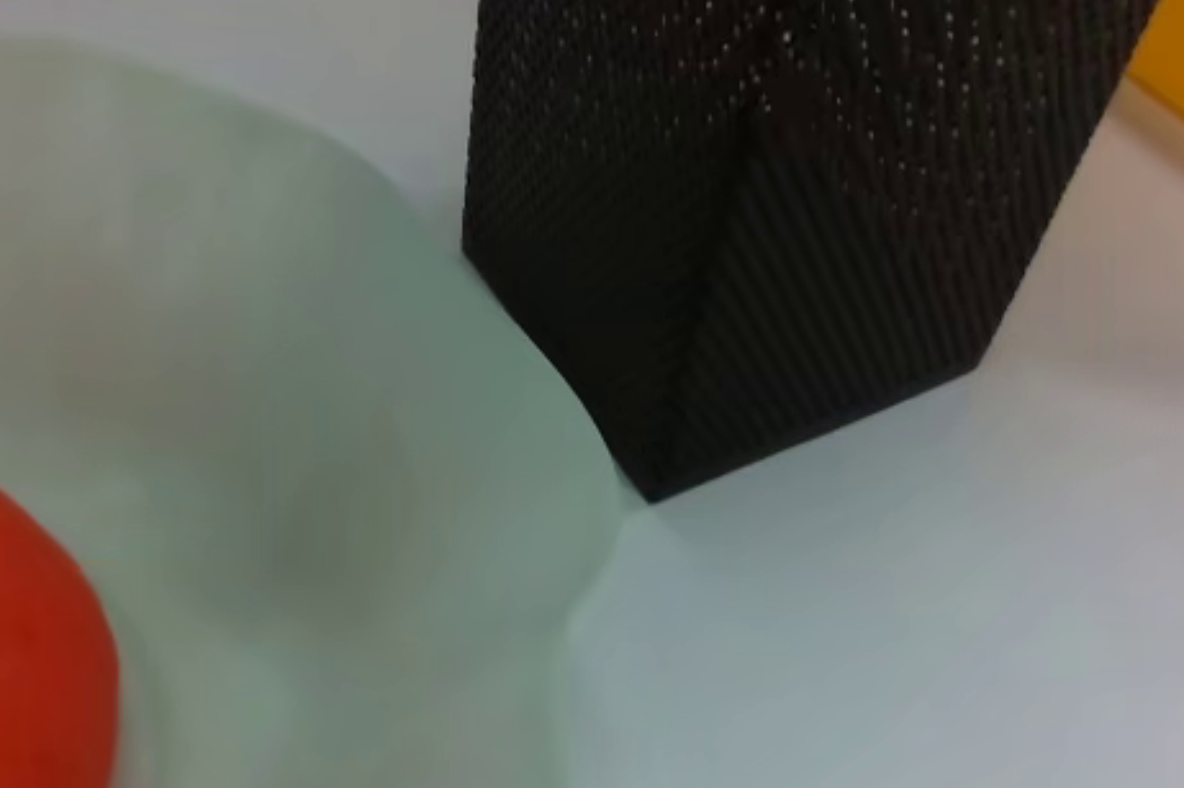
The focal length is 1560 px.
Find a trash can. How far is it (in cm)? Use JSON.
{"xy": [779, 142], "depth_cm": 21.2}
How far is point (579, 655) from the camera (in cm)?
26.5
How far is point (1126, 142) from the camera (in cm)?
33.6
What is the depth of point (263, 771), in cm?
24.8
